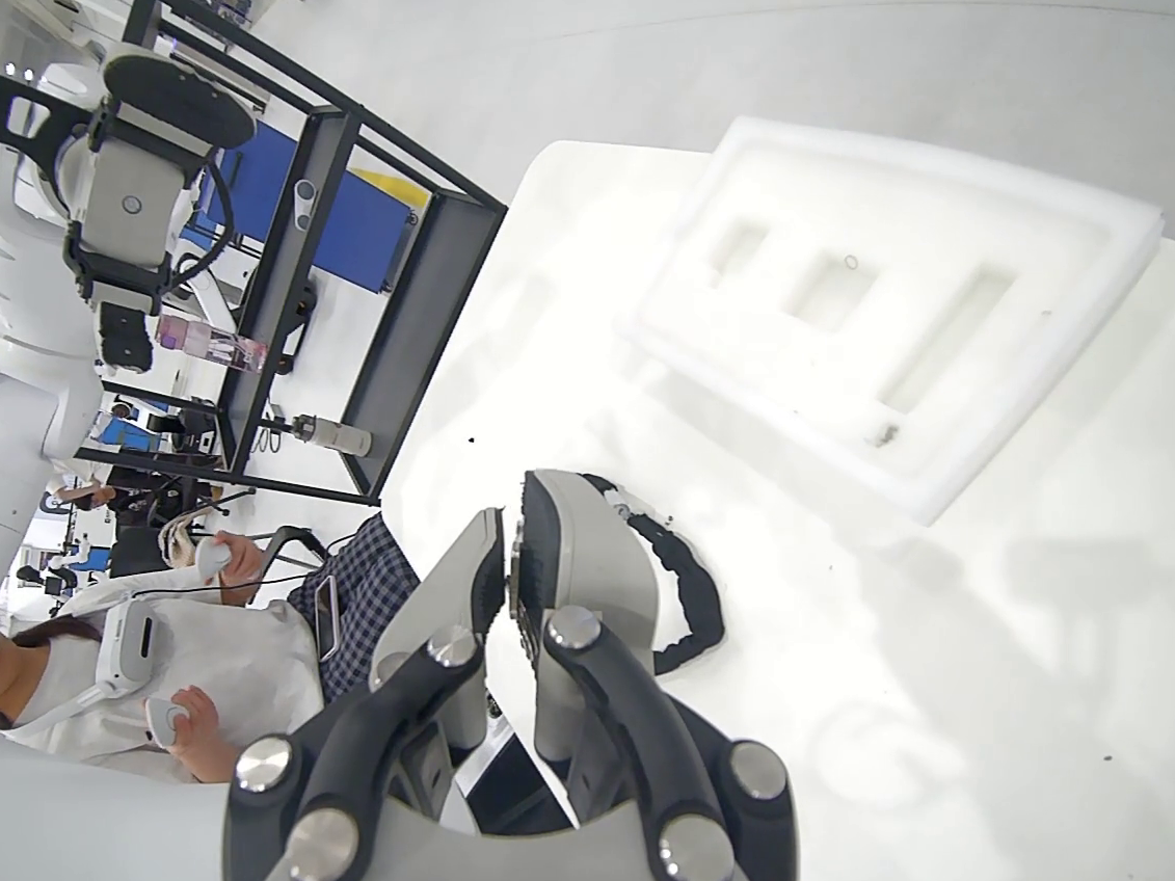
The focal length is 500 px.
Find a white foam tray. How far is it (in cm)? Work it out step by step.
Position in the image: (892, 300)
Endpoints: (787, 437), (965, 153)
Apparent size = sqrt((965 - 787)^2 + (437 - 153)^2) = 335 px
Physical size ≈ 20.7 cm
Distance from the camera = focal length * physical size / apparent size = 500 * 20.7 / 335 = 30.9 cm
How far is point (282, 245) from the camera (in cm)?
105.0
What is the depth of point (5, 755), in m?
0.340
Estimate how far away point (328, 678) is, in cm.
89.1
